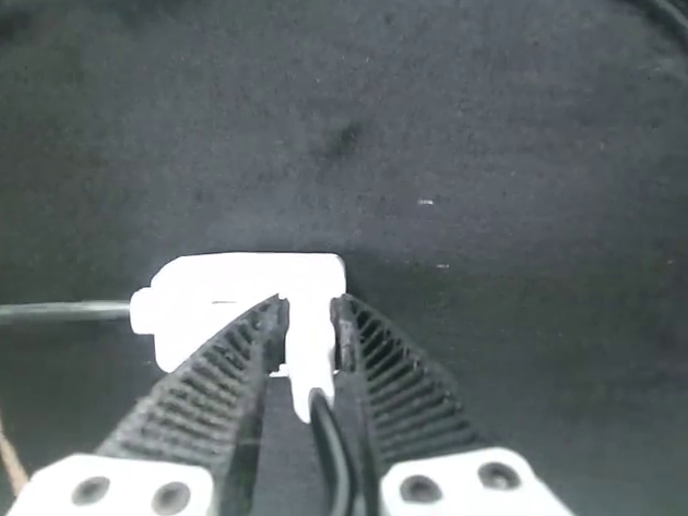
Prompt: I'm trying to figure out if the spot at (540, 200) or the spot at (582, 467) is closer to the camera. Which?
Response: spot at (540, 200)

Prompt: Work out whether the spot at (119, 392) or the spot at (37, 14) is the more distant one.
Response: spot at (119, 392)

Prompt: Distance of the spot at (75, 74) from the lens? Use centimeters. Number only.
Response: 13.8

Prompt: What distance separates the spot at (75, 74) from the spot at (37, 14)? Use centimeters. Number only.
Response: 1.9

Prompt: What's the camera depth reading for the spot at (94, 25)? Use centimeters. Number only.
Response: 13.4

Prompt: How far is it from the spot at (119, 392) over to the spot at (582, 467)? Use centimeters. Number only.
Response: 15.0

